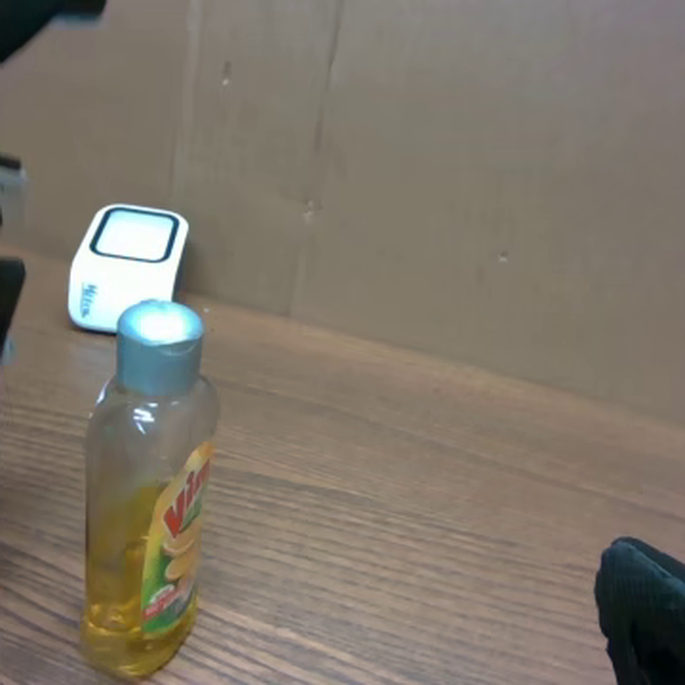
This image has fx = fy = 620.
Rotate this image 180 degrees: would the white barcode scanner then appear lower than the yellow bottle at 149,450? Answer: yes
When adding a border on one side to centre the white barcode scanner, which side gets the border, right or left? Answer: left
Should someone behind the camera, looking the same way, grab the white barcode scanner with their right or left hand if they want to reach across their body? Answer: right
